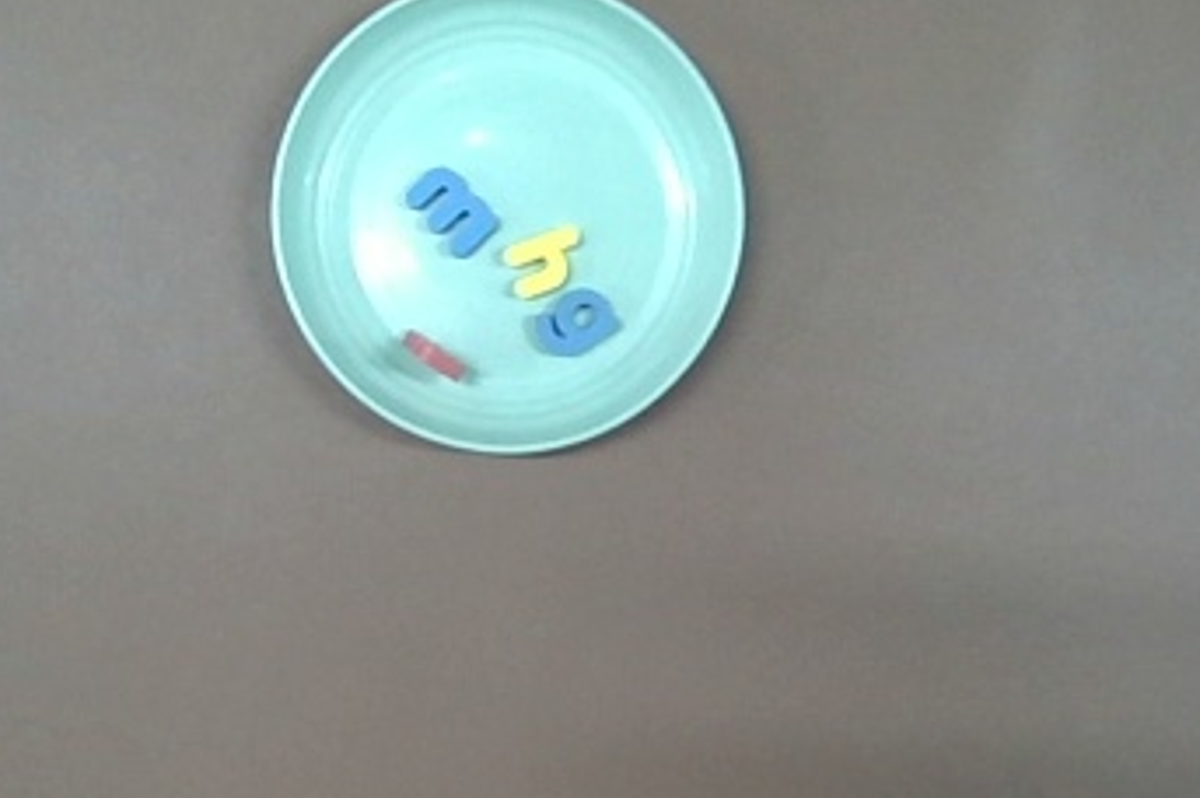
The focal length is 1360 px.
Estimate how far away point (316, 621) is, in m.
0.618
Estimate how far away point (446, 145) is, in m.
0.589
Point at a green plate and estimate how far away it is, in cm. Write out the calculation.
Location: (537, 89)
Edges: (340, 44), (676, 381)
Size in the image = √((676 − 340)² + (381 − 44)²) = 476 px
Real size ≈ 20.0 cm
Distance from the camera = focal length × real size ÷ size in the image = 1360 × 20.0 ÷ 476 = 57.1 cm
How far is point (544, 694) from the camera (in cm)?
62.5
